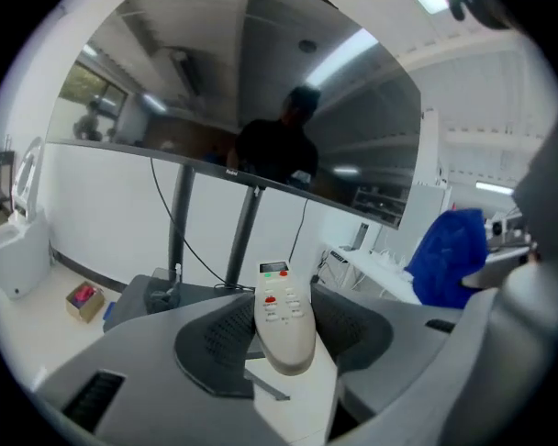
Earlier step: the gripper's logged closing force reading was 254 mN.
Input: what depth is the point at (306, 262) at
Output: 103.7 cm.
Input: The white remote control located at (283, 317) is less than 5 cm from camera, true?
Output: No.
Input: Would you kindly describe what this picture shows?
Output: A wide-angle view from a gripper shows a pale remote control between its dark fingers, with a large dark screen reflecting a person and a bright white room behind it.
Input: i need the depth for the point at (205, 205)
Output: 70.8 cm.
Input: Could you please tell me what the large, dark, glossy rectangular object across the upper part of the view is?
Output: A large flat screen, switched off
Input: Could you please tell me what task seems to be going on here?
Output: The gripper seems to be picking up or moving a white remote control.
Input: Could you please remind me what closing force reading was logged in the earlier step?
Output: The logged closing force reading was 254 mN.
